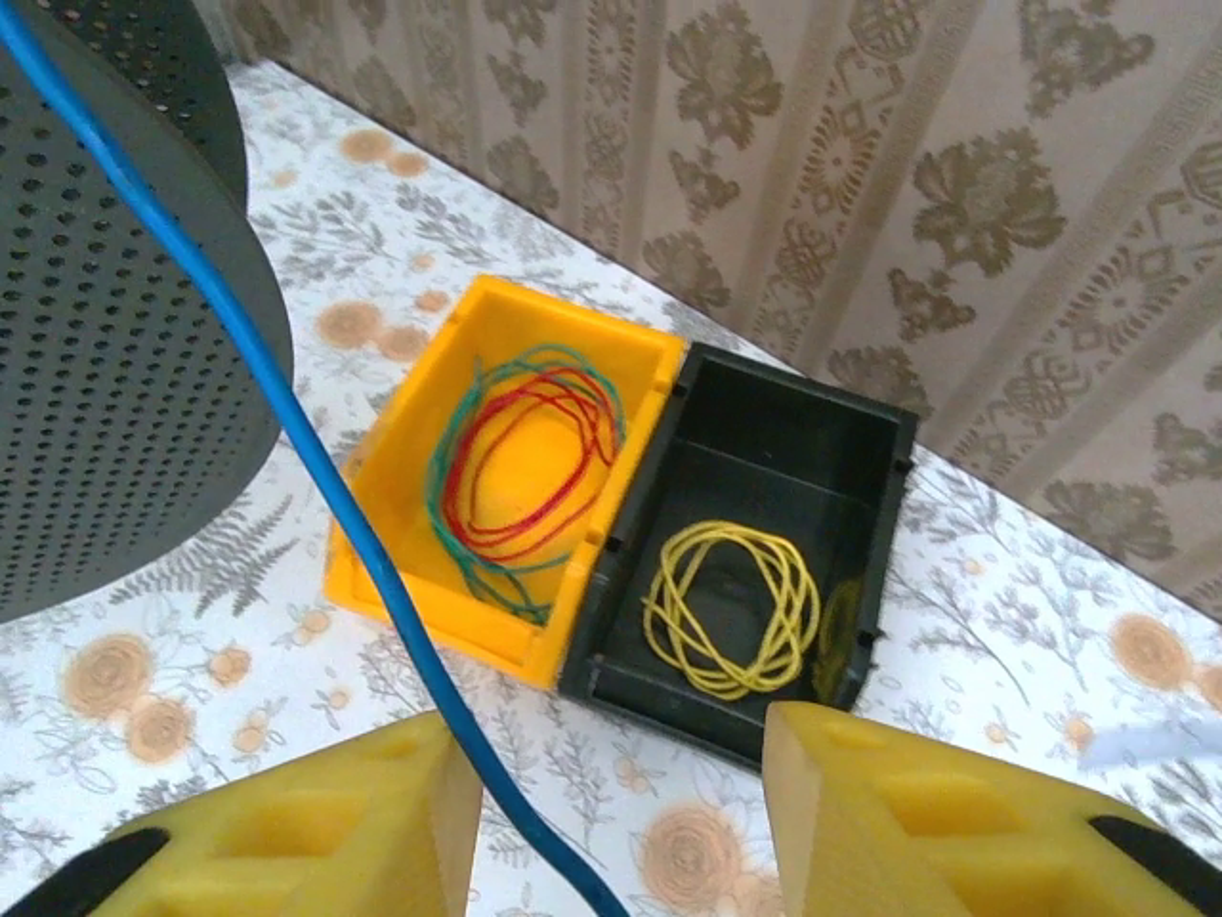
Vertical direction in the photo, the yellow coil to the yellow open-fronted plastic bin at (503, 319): up.
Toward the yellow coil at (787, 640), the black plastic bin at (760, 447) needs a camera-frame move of 1 cm right, 10 cm down and 5 cm back.
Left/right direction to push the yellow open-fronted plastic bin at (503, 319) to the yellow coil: right.
